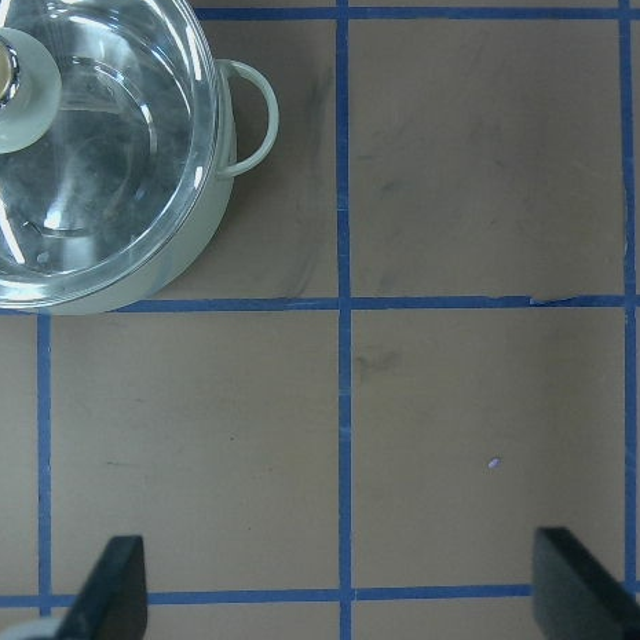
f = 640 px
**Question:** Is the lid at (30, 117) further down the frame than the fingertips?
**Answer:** No

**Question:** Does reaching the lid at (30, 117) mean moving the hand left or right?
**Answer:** Left

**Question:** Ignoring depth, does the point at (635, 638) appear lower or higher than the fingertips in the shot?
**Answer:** Lower

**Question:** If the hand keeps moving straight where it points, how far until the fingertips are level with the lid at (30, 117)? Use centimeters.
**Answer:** 19.9 centimeters

